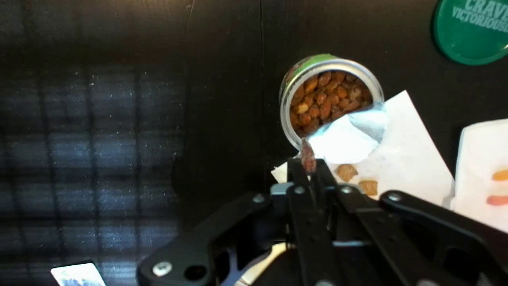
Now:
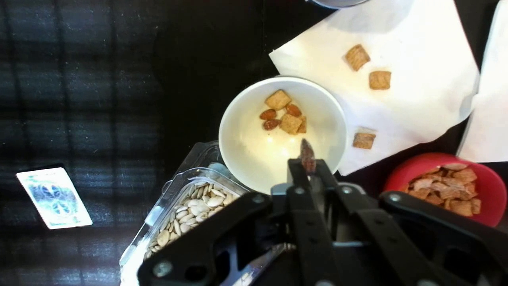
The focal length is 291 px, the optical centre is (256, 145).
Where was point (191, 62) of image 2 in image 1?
[204, 178]
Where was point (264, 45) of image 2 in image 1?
[266, 164]
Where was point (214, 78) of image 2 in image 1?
[224, 190]
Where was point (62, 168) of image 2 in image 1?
[91, 263]
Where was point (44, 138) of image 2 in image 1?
[77, 240]
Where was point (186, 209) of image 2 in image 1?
out of view
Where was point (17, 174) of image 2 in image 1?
[52, 270]
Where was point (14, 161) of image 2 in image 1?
[49, 259]
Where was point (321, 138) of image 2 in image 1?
hidden
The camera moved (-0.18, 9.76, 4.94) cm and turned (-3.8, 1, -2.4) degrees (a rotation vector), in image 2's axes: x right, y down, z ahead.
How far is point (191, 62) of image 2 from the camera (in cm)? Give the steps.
Same point in image 1: (204, 178)
Lens distortion: small
Corrected for the turn = (204, 178) rotated by (3.8, -1, 2.4) degrees = (198, 156)
Parallax in y = 156 - 62 = 94 px
Pixels from centre = 156 - 145 = 11 px
Depth = (focal length * move down - pixels from centre * move ahead) / parallax = (291 * 9.76 - 11 * 4.94) / 94 = (2840.16 - 54.34) / 94 = 2785.82 / 94 = 29.6 cm
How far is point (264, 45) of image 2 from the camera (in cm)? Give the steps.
Same point in image 1: (266, 164)
Lens distortion: small
Corrected for the turn = (266, 164) rotated by (3.8, -1, 2.4) degrees = (261, 145)
Parallax in y = 145 - 45 = 100 px
Pixels from centre = 145 - 145 = 0 px
Depth = (focal length * move down - pixels from centre * move ahead) / parallax = (291 * 9.76 - 0 * 4.94) / 100 = (2840.16 - 0) / 100 = 2840.16 / 100 = 28.4 cm
